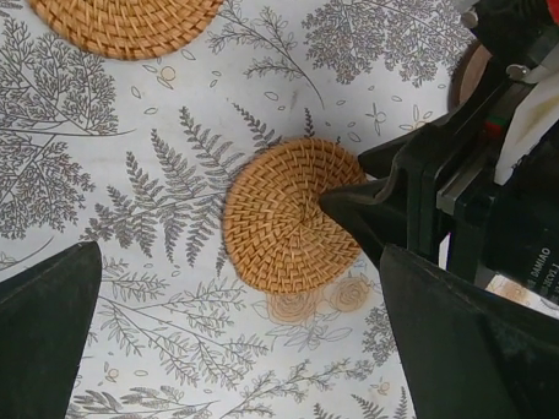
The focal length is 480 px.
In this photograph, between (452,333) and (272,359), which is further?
(272,359)

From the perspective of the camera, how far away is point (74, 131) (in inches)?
9.31

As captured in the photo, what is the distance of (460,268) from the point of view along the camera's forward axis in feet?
0.65

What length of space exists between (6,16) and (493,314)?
0.759 feet

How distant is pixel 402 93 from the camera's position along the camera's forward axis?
299 mm

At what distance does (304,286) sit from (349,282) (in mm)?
38

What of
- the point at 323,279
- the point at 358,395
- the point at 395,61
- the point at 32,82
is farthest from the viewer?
the point at 358,395

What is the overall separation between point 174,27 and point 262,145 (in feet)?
0.26

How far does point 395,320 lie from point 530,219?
0.241ft

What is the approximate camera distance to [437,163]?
0.17 m

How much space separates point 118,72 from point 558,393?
0.741 feet

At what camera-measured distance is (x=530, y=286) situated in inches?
7.48

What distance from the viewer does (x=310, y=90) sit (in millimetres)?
276

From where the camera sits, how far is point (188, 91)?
251mm

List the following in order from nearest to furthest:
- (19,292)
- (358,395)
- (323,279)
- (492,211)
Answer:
(19,292) < (492,211) < (323,279) < (358,395)

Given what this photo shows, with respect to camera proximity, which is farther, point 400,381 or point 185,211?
point 400,381

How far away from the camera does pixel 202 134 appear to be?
261 mm

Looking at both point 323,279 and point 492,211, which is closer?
point 492,211

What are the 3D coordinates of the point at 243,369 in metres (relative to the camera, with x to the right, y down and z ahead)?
(-0.024, 0.105, 0.318)

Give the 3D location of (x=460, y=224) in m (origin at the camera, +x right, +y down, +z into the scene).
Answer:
(0.065, 0.005, 0.179)

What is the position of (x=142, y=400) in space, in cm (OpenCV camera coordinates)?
(-8.6, 11.9, 29.8)

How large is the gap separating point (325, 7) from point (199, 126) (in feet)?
0.32

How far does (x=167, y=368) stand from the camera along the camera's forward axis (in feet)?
0.98
